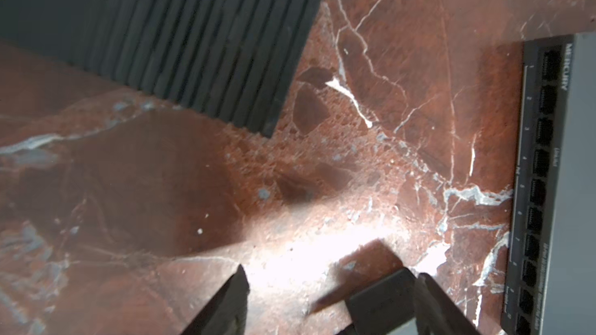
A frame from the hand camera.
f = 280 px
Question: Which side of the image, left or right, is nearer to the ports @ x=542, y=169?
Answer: right

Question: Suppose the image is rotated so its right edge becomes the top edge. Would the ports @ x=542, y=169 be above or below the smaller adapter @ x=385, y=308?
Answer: above

